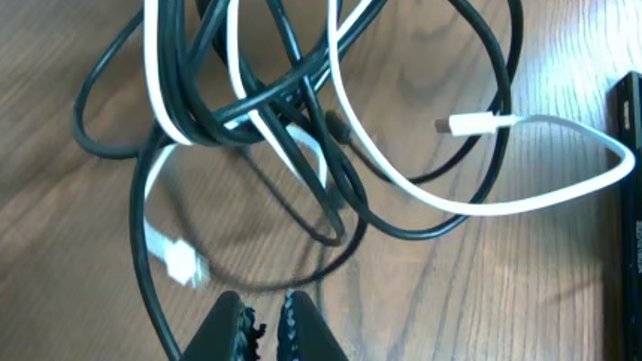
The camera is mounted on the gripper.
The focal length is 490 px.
Which one's further back, the white plug at x=178, y=266 or the surface at x=574, y=154? It's the surface at x=574, y=154.
Of the two, the surface at x=566, y=243 and the surface at x=299, y=309, which is closest to the camera? Pretty sure it's the surface at x=299, y=309.
Along the viewing direction, how far away is the surface at x=382, y=93? No need to be exact. I'd estimate 0.42 metres.
What's the depth of the surface at x=530, y=255 in this frame? No need to be exact. Estimated at 0.38 metres.
Could you tell me how far apart the surface at x=382, y=93 and the white plug at x=178, y=266 really are? No need to be exact. I'd say 0.23 metres.
